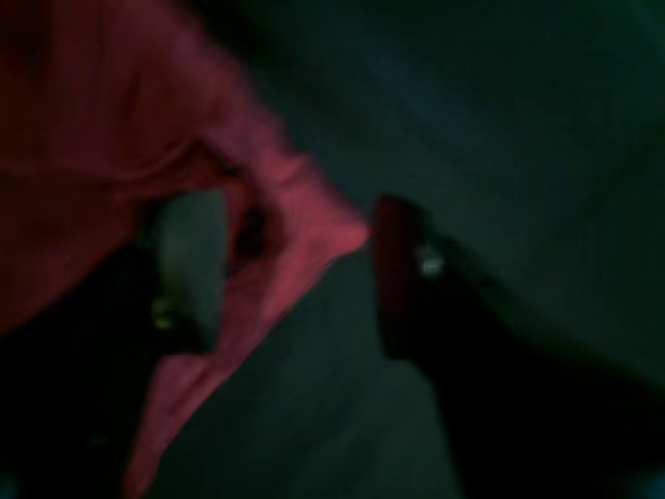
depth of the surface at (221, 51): 0.18 metres
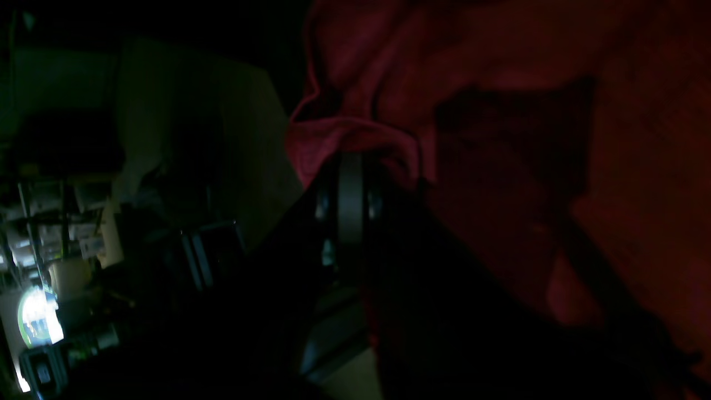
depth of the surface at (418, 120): 0.13 metres
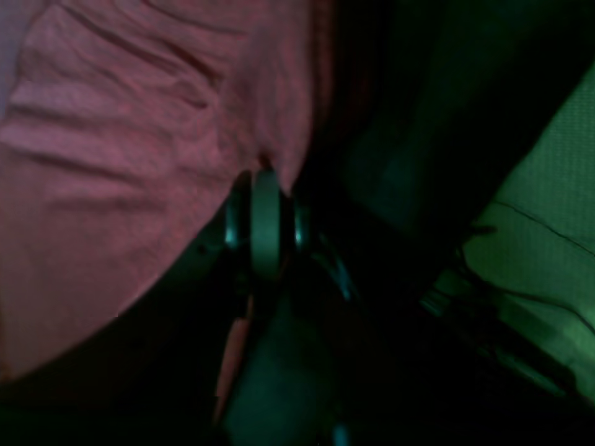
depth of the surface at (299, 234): 0.09 metres
